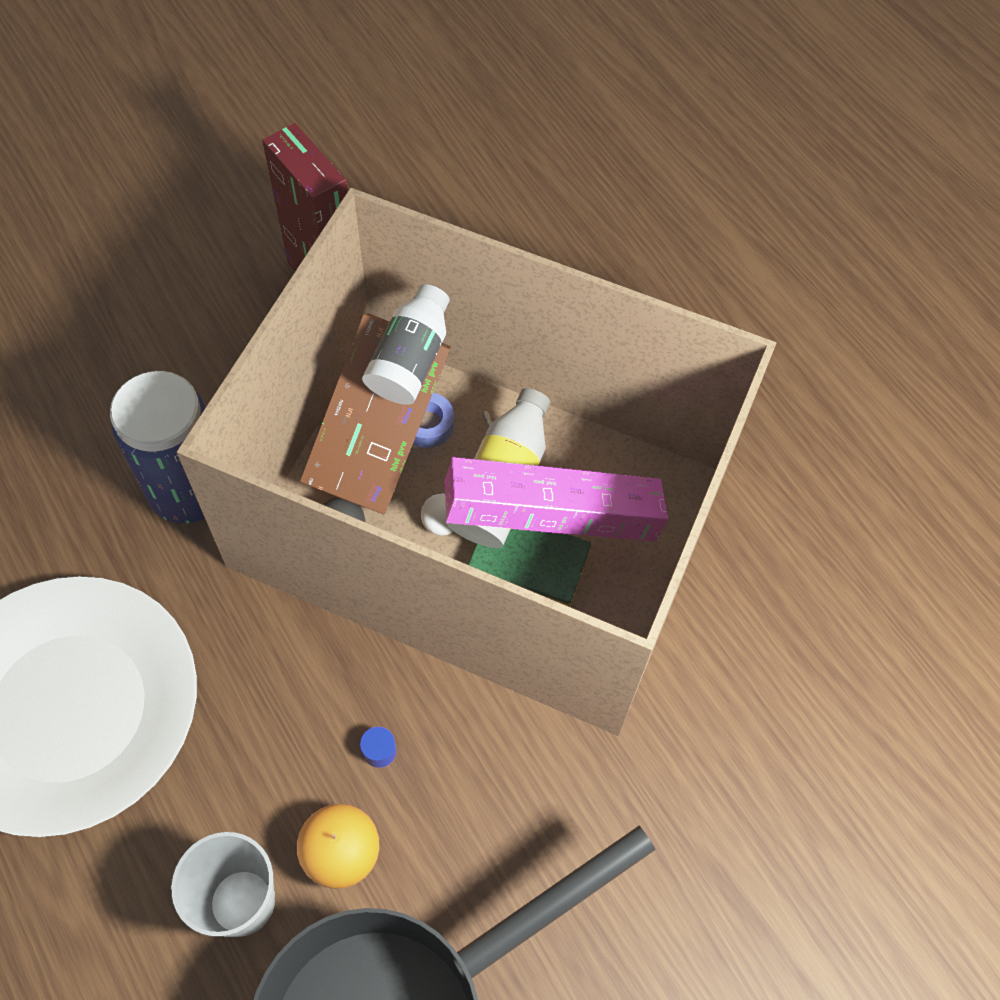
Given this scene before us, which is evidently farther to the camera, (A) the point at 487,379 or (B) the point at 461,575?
(A) the point at 487,379

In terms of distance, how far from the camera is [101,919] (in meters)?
0.991

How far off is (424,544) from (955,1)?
101.1 cm

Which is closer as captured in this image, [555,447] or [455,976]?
[455,976]

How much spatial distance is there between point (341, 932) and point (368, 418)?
447 millimetres

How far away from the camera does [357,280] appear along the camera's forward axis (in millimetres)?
1162

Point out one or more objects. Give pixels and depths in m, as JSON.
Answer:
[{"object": "cup", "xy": [224, 886], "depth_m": 1.002}, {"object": "box", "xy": [367, 429], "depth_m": 1.111}]

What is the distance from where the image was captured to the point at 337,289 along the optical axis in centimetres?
112.1

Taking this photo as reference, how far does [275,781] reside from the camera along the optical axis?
1.048 metres

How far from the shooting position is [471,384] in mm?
1239

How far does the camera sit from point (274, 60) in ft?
4.756

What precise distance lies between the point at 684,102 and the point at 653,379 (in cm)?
48.9

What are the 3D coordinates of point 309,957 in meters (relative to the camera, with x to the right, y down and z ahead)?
(-0.154, 0.369, 0.969)

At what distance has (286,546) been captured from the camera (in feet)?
3.351

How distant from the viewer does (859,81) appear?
57.36 inches

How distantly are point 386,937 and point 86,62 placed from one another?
3.521ft

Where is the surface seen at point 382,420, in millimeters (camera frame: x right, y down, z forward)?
(-109, -74, 1110)

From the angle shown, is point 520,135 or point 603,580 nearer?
point 603,580
